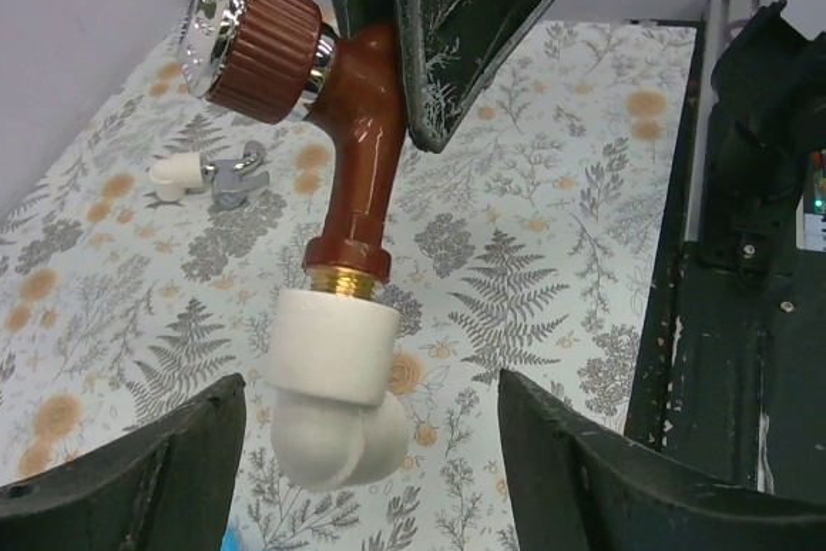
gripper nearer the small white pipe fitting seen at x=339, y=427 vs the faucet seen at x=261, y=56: small white pipe fitting
